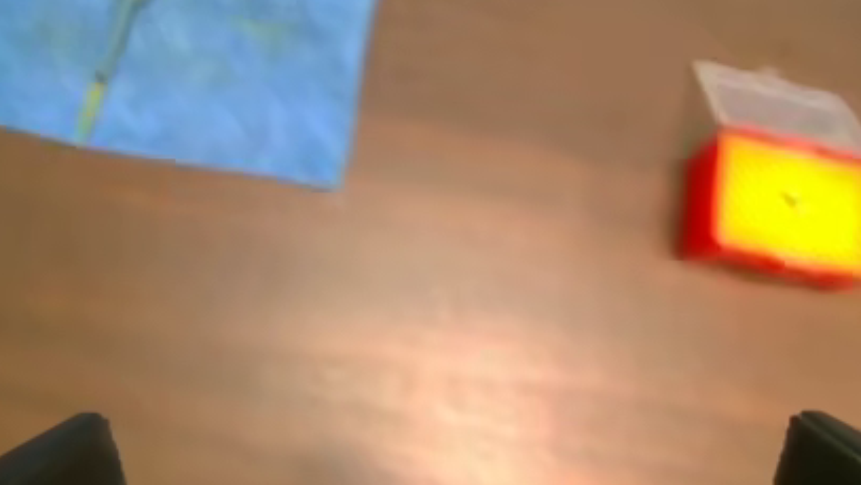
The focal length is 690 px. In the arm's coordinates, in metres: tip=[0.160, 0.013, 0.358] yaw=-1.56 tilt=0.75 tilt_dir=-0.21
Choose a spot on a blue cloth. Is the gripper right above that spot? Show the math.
Blue cloth: pixel (237, 83)
Where the gripper would land: (351, 401)
Offset right in the picture: about -0.095 m
Offset up in the picture: about 0.212 m
Picture right, in the arm's axes = (cos(yaw), sin(yaw)) = (cos(-1.56), sin(-1.56)) = (0.011, -1.000)
Picture up, in the arm's axes = (-sin(yaw), cos(yaw)) = (1.000, 0.011)
Move = offset right * picture right + offset up * picture up = -0.095 * (0.011, -1.000) + 0.212 * (1.000, 0.011) = (0.211, 0.097) m
Goal = tip + move = (0.160, 0.013) + (0.211, 0.097) = (0.371, 0.110) m
Length of the move = sqrt(0.211^2 + 0.097^2) = 0.232 m
Lined up (within 0.02 m)? 0.232 >= 0.02, so no
